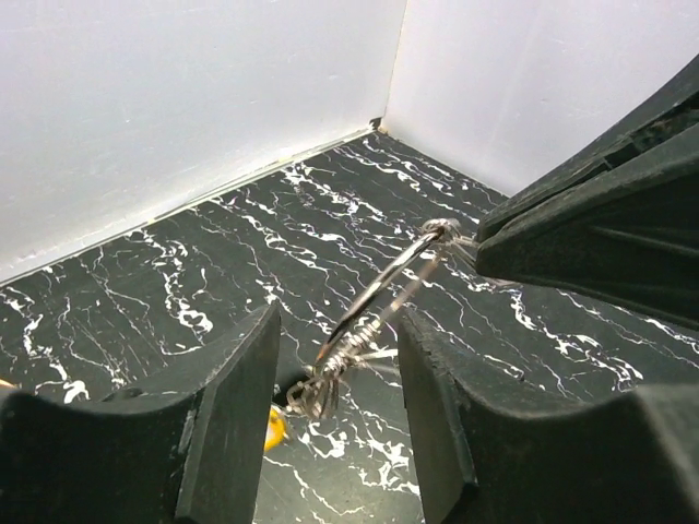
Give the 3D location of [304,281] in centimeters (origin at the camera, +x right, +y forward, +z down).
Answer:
(-4.6, 52.8, 2.0)

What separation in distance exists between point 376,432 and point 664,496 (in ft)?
1.269

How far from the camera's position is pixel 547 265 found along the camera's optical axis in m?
0.131

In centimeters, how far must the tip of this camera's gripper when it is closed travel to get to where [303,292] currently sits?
36.7

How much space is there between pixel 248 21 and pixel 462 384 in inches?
24.52

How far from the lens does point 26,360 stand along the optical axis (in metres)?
0.406

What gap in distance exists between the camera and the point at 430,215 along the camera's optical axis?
2.176ft

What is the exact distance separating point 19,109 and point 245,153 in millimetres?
309

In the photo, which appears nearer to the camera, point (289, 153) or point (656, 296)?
point (656, 296)

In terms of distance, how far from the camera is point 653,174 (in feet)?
0.338

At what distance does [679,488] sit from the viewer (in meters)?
0.031

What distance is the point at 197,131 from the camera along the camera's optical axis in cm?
59.9

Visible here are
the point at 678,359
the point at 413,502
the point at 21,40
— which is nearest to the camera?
the point at 413,502

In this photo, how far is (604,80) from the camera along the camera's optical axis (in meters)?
0.600

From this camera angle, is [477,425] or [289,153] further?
[289,153]

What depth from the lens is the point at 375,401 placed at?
0.418 metres

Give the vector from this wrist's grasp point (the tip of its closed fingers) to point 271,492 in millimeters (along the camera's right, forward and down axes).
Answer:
(-55, 197, 167)

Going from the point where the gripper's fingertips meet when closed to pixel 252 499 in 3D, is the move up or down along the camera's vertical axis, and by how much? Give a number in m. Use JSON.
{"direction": "down", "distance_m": 0.042}

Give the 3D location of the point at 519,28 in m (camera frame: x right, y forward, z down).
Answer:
(0.272, 0.648, -0.361)

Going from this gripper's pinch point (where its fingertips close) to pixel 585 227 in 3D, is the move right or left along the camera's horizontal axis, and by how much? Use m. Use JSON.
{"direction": "right", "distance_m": 0.071}

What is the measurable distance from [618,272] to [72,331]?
1.572 feet

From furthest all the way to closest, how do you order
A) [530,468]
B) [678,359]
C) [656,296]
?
[678,359], [656,296], [530,468]

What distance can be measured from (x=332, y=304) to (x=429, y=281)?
13.6 centimetres

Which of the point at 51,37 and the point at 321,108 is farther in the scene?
the point at 321,108

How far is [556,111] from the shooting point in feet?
2.176

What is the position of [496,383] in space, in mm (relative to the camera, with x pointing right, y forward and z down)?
(31, 84, 23)

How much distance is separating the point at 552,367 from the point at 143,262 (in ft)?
1.613
